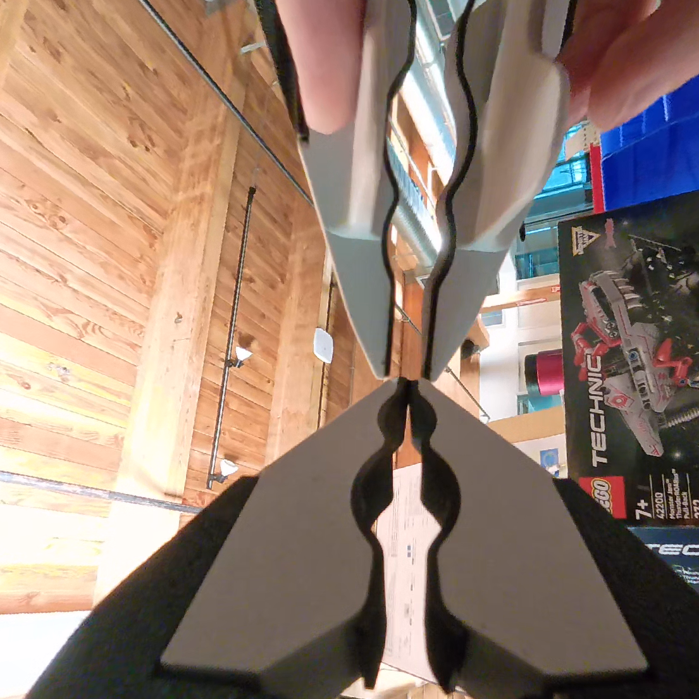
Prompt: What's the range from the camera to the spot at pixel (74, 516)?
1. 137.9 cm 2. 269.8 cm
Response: 2. 269.8 cm

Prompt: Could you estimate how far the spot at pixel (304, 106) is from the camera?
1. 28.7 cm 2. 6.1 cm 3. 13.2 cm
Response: 3. 13.2 cm

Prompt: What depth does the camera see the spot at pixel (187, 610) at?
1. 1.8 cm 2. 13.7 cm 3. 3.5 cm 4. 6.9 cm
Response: 4. 6.9 cm

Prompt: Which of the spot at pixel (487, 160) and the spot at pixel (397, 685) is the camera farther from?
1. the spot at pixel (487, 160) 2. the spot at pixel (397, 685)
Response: 2. the spot at pixel (397, 685)

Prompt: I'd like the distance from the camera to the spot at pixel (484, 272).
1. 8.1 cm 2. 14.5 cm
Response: 2. 14.5 cm

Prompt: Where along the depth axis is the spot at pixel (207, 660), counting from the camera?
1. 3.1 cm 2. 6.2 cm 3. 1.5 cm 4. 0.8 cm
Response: 2. 6.2 cm

